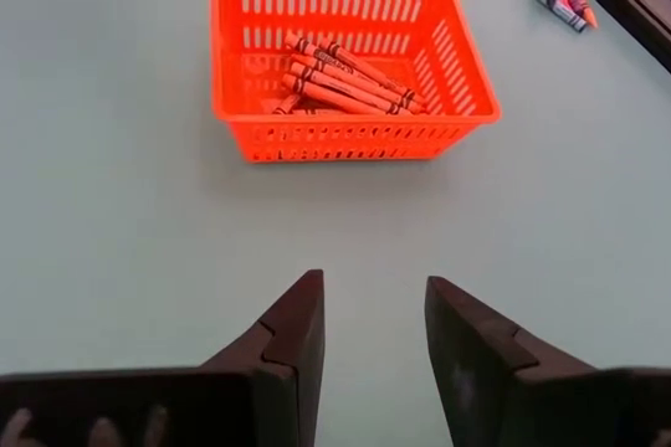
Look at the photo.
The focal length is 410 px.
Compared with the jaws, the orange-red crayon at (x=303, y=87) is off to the left.
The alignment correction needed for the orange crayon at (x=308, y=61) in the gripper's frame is 3.1cm to the left and 6.3cm up.
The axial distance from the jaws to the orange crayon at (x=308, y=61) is 18.2cm.
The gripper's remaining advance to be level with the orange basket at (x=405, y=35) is 21.4cm.
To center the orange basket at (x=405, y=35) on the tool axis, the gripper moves 3.5cm to the right and 8.1cm up.
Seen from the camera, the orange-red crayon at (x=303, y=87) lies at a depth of 24.9cm.
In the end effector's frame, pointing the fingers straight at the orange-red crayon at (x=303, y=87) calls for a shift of 3.3cm to the left and 4.7cm up.
